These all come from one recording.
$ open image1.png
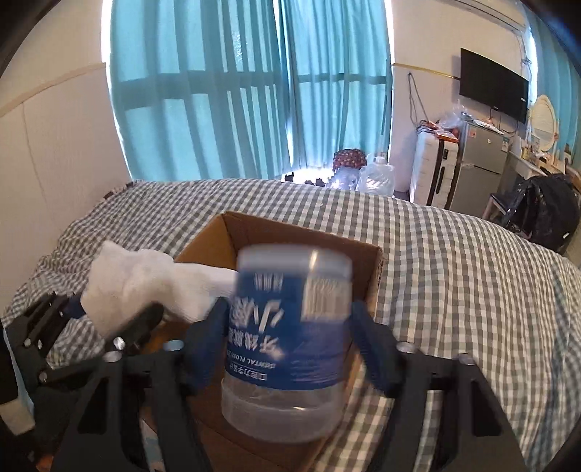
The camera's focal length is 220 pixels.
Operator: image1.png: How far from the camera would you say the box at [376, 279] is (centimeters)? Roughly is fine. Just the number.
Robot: 17
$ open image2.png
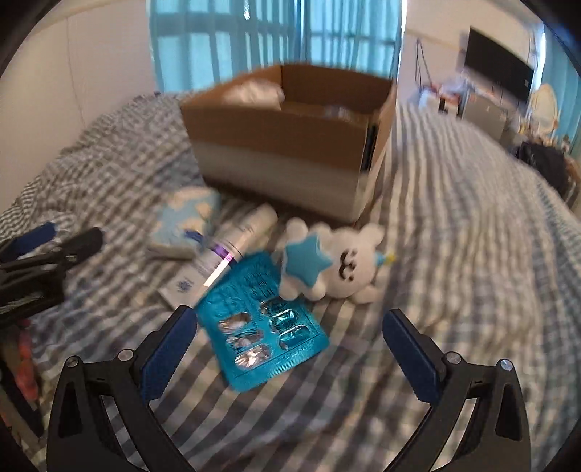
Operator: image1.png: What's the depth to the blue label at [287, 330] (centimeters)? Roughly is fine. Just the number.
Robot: 8
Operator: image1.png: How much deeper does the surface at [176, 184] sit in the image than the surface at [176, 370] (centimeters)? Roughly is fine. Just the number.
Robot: 52
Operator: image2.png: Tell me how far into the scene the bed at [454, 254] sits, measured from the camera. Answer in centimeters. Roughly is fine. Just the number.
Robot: 15
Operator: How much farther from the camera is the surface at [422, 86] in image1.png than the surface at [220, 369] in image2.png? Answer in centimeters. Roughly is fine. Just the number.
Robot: 110
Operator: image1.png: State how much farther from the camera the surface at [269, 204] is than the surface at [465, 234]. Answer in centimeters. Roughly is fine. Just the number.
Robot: 14
